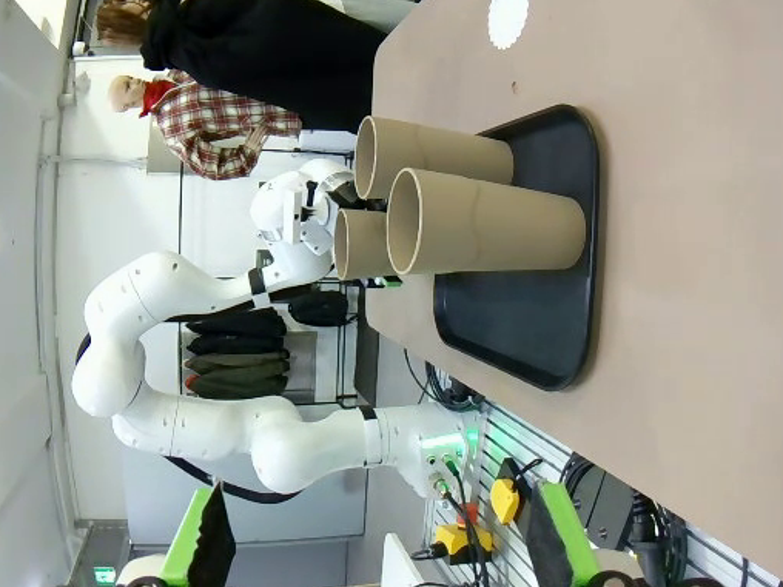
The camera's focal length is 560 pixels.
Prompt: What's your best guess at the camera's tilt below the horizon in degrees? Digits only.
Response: 17

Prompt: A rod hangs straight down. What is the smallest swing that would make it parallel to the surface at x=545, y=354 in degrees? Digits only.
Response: 89

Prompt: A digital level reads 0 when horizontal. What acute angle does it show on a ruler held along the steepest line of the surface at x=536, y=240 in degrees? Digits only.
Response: 86

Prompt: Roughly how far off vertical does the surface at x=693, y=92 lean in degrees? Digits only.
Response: 90

